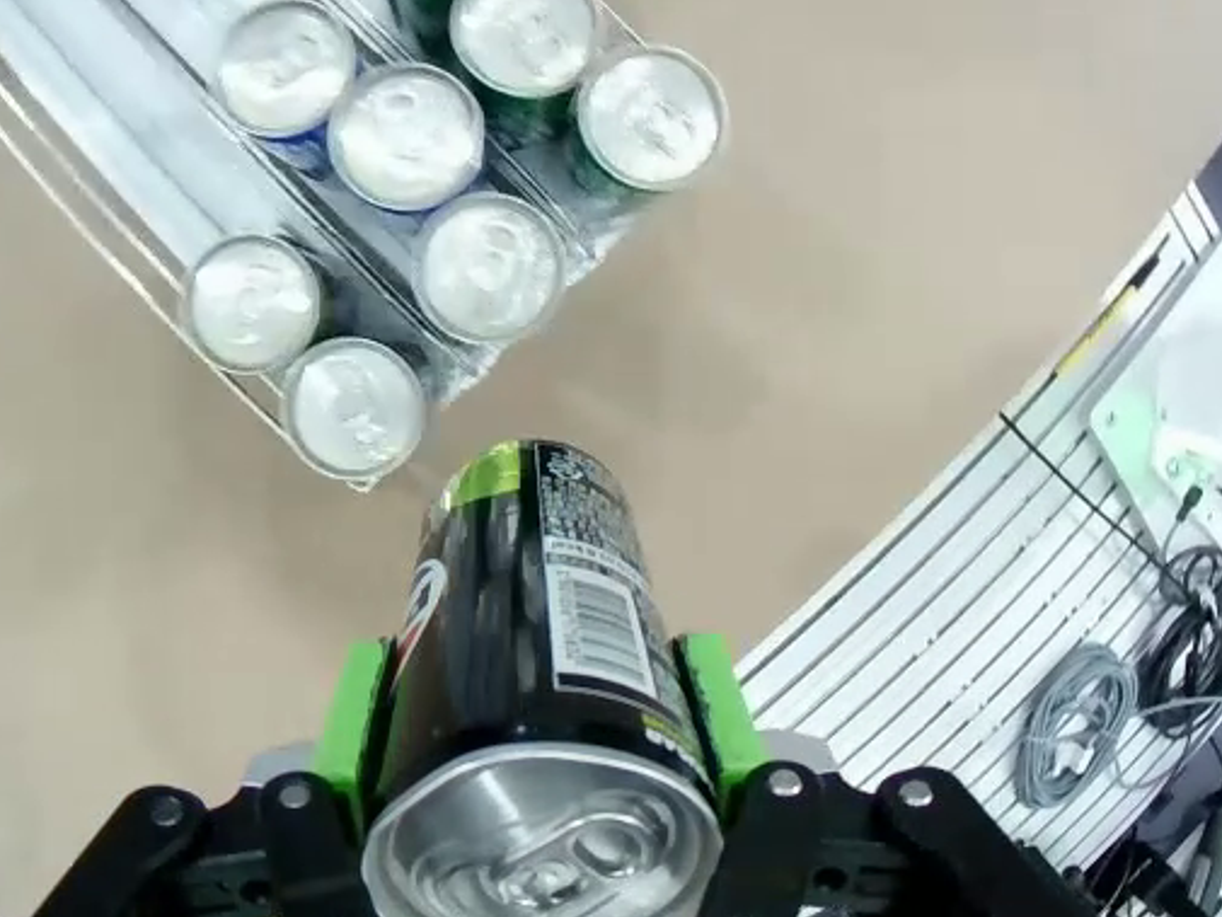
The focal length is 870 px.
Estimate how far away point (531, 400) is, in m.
0.44
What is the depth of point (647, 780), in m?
0.10
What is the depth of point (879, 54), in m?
0.43
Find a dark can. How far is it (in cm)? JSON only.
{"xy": [540, 705], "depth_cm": 10.7}
